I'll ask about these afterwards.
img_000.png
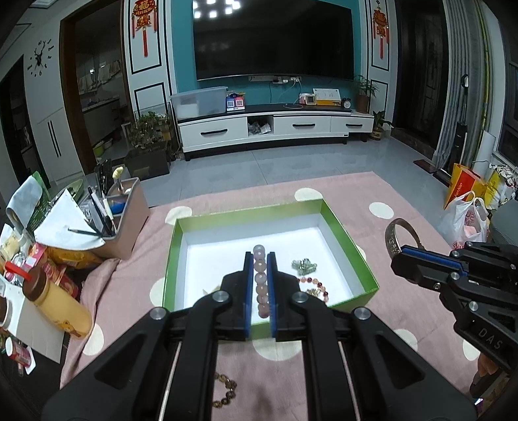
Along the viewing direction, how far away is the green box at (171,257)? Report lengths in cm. About 28.1 cm
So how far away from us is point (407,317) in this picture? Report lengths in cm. About 23.1 cm
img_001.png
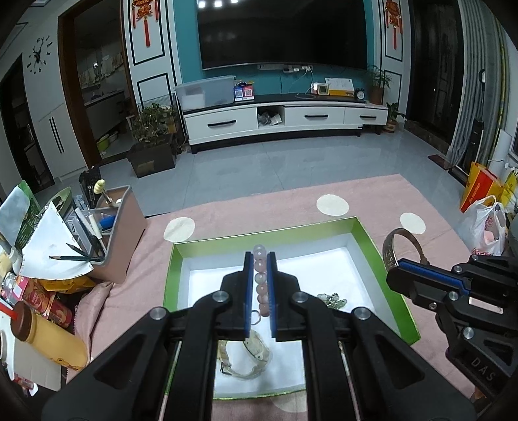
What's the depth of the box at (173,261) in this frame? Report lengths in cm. About 25.2 cm
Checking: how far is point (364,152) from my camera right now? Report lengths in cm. About 158.4 cm
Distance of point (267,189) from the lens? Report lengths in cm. About 125.7 cm
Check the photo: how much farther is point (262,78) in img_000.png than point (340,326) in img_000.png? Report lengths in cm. About 163.5 cm
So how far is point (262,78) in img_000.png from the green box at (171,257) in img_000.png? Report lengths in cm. About 199.1 cm
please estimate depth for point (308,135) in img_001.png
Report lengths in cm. About 179.1 cm
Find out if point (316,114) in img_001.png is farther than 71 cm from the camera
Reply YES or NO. YES
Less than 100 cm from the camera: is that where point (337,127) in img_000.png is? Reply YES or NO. NO
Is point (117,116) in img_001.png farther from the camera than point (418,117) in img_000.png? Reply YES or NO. YES
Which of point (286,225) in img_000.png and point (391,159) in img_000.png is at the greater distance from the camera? Point (391,159) in img_000.png
